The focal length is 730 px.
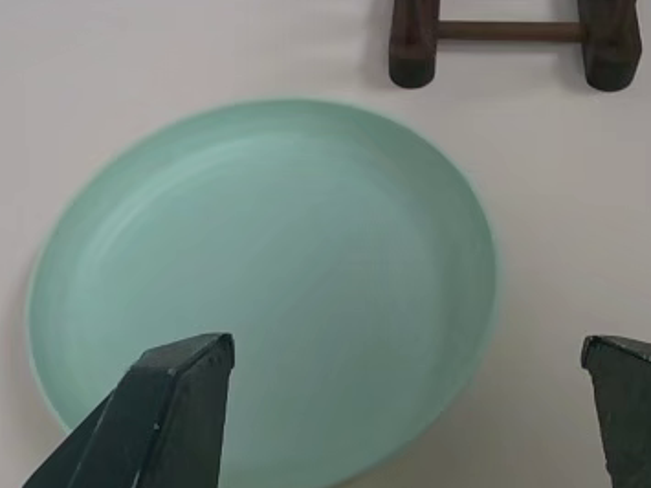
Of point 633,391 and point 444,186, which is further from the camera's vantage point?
point 444,186

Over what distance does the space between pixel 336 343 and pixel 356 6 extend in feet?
0.658

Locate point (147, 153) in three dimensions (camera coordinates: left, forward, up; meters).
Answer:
(0.082, 0.340, 0.041)

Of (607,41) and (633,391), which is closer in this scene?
(633,391)

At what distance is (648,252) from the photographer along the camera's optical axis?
0.286 metres

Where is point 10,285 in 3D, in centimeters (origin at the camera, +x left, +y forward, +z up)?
(13.6, 31.5, -1.8)

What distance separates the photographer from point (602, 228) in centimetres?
29.5

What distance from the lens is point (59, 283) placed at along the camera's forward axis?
30.7 cm

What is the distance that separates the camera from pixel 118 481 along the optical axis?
0.211ft

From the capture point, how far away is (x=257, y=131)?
1.139 feet

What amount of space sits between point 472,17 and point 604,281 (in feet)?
0.549

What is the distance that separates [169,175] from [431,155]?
0.121m

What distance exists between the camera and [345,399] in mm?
266

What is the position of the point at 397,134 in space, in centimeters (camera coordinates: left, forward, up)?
(-3.2, 32.2, 4.8)

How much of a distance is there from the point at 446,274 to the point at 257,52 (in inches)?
6.58

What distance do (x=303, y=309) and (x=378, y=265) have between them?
0.036m

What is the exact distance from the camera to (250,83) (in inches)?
14.57

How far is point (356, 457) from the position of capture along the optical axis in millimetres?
249

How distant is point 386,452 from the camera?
246 millimetres

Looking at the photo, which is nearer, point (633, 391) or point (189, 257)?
point (633, 391)
